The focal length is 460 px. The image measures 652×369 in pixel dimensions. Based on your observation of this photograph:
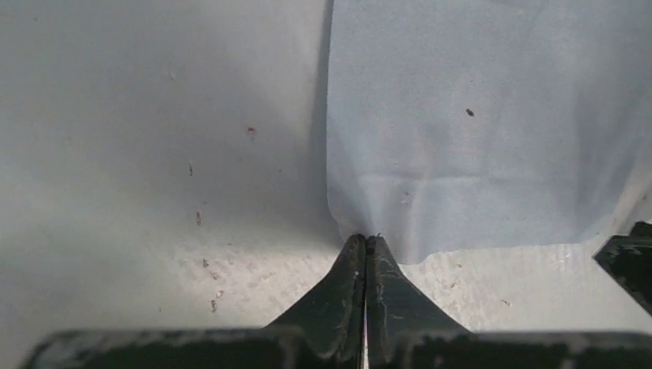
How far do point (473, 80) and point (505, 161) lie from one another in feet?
0.113

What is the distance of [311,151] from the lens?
13.2 centimetres

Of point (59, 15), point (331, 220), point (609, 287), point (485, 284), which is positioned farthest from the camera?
point (609, 287)

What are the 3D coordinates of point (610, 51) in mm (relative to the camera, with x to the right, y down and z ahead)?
(95, -45, 146)

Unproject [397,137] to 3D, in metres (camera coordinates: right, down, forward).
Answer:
(0.022, -0.014, 0.138)

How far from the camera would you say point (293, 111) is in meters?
0.125

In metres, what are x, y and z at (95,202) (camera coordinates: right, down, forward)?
(-0.057, 0.004, 0.121)

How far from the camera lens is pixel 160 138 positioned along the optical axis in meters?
0.119

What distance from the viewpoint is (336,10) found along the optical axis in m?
0.117

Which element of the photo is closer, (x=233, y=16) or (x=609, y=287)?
(x=233, y=16)

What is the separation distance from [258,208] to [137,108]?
41 millimetres

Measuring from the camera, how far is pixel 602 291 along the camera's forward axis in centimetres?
21.0

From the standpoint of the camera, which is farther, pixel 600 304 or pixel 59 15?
pixel 600 304

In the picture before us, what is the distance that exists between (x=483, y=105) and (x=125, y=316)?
12.4cm

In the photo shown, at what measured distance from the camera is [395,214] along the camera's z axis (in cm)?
15.1

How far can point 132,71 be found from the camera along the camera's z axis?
110 mm

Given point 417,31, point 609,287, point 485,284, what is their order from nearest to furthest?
point 417,31 → point 485,284 → point 609,287

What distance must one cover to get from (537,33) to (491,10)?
0.063 ft

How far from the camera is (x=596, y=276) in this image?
203 mm

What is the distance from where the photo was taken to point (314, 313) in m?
0.085

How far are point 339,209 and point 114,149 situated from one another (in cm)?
6.3

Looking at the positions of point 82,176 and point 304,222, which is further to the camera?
point 304,222

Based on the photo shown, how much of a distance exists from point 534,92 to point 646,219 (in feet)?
0.338
